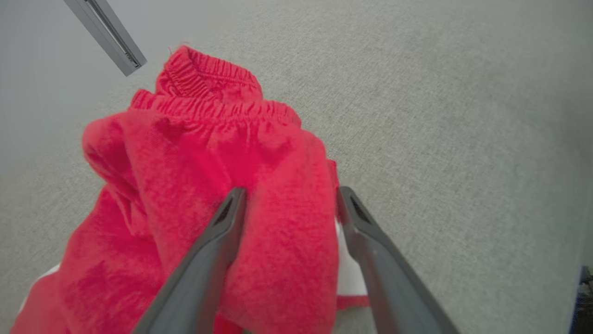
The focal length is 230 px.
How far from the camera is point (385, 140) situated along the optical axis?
0.163 metres

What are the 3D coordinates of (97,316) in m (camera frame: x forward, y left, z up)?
(0.079, 0.073, -0.051)

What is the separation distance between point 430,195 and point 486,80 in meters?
0.129

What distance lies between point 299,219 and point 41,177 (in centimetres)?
27.0

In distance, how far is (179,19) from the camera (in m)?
0.558

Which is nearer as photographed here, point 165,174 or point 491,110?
point 165,174

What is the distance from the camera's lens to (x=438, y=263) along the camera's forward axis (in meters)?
0.124

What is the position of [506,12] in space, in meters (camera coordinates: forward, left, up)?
(0.230, -0.232, 0.181)

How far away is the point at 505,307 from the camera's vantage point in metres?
0.112

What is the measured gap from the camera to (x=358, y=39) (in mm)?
229

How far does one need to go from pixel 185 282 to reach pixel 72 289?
0.194ft

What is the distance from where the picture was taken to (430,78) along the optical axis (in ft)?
0.624

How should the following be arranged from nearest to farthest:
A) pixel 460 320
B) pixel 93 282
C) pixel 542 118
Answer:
pixel 93 282
pixel 460 320
pixel 542 118

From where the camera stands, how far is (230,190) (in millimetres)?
105

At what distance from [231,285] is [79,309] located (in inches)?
2.30

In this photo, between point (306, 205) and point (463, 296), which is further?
point (463, 296)

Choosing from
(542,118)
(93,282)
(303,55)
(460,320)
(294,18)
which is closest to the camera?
(93,282)

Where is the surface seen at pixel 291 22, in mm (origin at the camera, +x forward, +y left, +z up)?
(270, 4, 187)

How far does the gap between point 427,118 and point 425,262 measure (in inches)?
4.19

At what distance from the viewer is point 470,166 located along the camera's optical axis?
0.149m

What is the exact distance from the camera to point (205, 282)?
6.5 cm

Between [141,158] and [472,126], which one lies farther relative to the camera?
[472,126]
